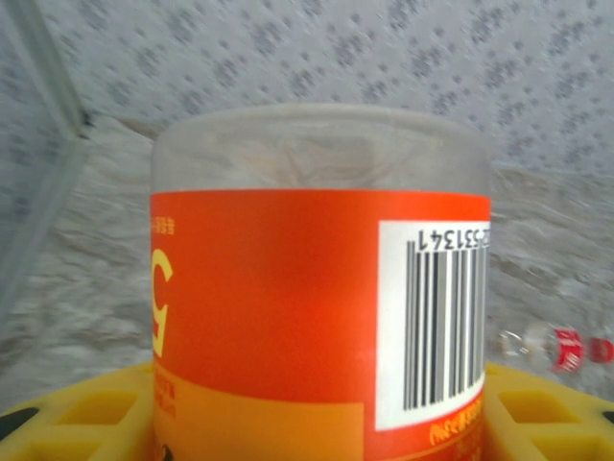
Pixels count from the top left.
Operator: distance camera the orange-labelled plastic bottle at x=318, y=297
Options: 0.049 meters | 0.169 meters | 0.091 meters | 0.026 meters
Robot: 0.049 meters
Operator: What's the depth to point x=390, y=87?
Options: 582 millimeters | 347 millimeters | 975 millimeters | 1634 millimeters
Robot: 582 millimeters
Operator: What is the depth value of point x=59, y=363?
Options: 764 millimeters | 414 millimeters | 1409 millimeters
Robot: 414 millimeters
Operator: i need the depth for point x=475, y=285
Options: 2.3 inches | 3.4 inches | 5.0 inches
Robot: 2.3 inches
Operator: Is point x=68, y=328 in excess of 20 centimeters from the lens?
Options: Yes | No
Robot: Yes
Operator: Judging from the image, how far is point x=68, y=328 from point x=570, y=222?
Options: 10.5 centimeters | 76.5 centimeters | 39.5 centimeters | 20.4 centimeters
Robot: 76.5 centimeters
